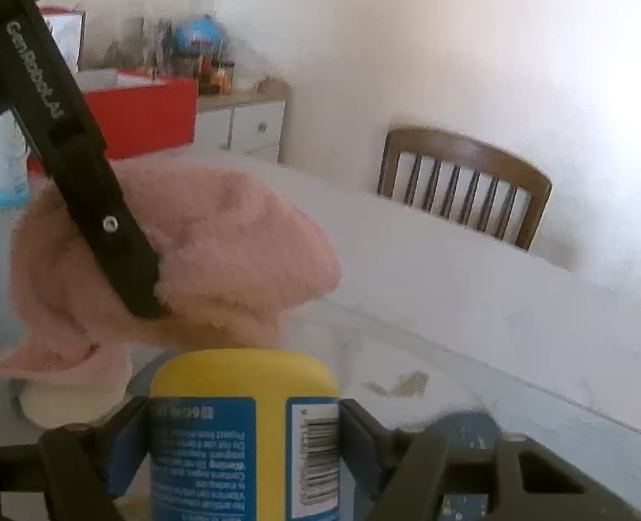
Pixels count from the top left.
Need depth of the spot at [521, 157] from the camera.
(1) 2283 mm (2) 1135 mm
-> 2
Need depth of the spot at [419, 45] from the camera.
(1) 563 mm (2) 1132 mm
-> 2
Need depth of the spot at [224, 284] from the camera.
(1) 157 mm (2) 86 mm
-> 1
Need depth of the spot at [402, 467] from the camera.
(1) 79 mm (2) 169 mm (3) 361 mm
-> 1
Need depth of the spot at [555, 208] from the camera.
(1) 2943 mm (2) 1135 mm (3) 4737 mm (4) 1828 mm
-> 2
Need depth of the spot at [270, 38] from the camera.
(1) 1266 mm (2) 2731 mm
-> 1
